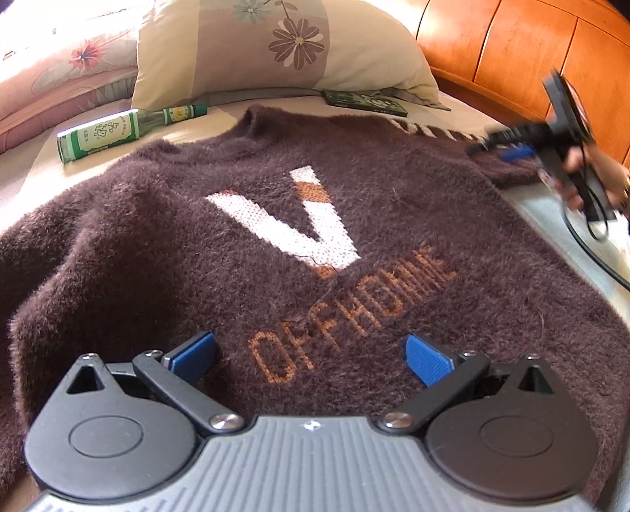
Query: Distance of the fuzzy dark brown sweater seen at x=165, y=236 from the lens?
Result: About 19.4 centimetres
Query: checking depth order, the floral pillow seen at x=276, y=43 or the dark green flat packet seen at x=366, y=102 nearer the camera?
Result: The floral pillow
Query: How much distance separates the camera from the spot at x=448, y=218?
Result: About 26.1 centimetres
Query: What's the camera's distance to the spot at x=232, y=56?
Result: About 40.4 centimetres
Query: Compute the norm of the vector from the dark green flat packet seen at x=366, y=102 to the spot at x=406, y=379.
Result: About 53.1 centimetres
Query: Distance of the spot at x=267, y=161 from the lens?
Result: About 30.1 centimetres
